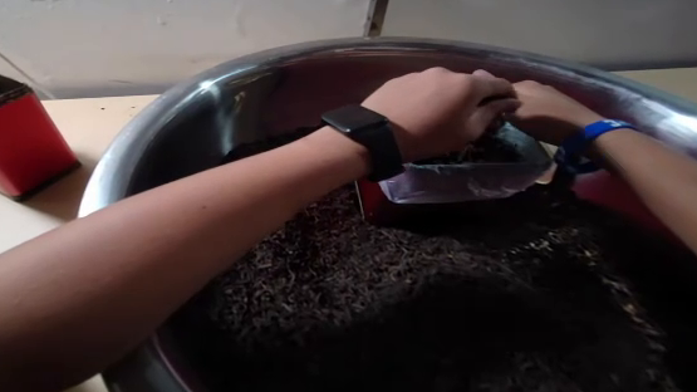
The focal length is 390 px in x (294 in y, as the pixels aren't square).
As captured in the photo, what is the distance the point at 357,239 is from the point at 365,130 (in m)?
0.245

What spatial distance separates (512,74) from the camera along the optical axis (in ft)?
1.660

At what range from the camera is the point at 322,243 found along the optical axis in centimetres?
45.8

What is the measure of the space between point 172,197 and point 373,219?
1.024 feet

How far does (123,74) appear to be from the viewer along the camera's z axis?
621 mm

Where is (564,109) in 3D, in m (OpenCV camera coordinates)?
(0.172, -0.091, 0.330)

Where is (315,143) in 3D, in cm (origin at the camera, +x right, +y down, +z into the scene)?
(-2.0, -4.2, 25.0)

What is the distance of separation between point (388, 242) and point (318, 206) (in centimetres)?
8.9

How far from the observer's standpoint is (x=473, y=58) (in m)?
0.508

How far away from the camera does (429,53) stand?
0.502 meters

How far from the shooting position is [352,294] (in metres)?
0.379

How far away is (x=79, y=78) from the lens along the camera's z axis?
0.609 meters

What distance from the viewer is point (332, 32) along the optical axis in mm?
618

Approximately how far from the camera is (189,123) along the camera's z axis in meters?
0.369

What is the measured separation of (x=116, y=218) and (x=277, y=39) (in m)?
0.550

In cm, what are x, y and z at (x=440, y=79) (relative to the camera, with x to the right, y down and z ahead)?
(6.4, -10.2, 26.2)
